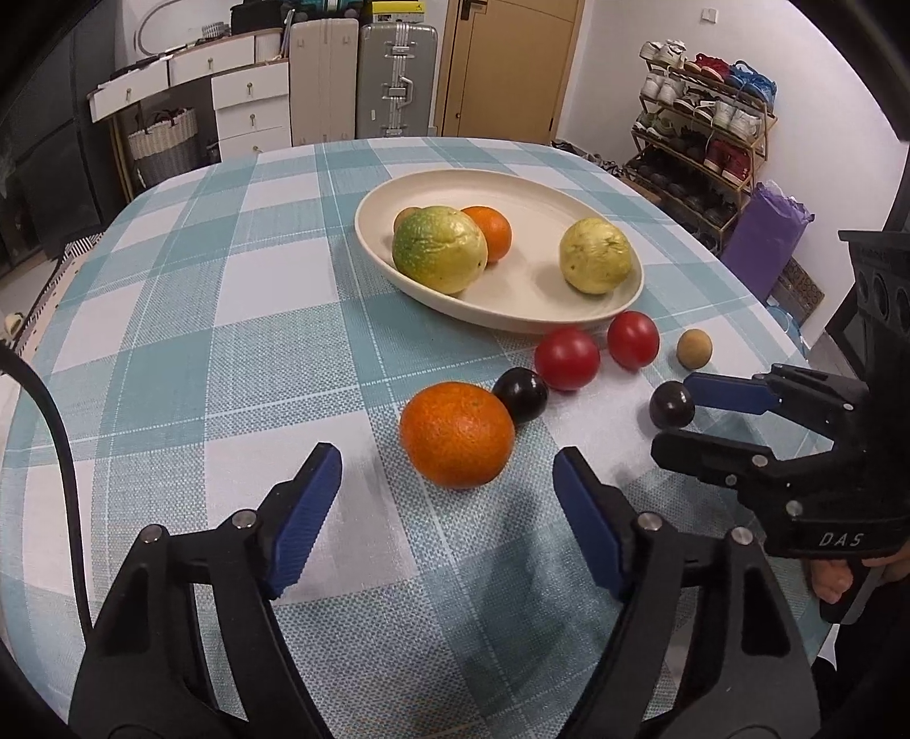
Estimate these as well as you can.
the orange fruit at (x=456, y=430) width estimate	37 mm.
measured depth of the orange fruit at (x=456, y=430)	109 mm.
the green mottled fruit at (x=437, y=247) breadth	50 mm.
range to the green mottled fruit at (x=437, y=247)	164 mm.
